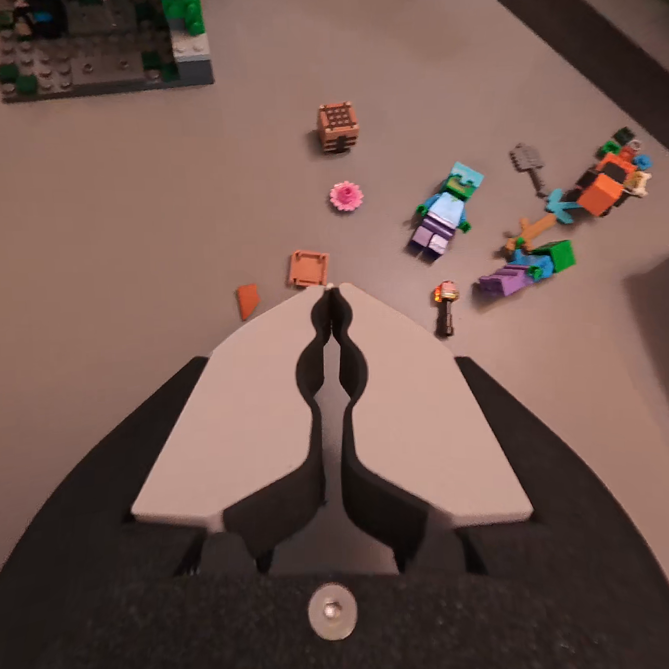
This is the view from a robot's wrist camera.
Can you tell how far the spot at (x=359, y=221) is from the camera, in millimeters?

Around 196 millimeters.

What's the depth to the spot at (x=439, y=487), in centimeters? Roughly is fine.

Around 7 centimeters.

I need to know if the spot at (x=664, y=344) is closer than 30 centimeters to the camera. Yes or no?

Yes.

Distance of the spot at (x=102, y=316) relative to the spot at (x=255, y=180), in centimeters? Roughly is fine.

Around 9 centimeters.

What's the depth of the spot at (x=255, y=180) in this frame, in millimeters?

Around 195 millimeters.

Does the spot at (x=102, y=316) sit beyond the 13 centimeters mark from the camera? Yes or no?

Yes.

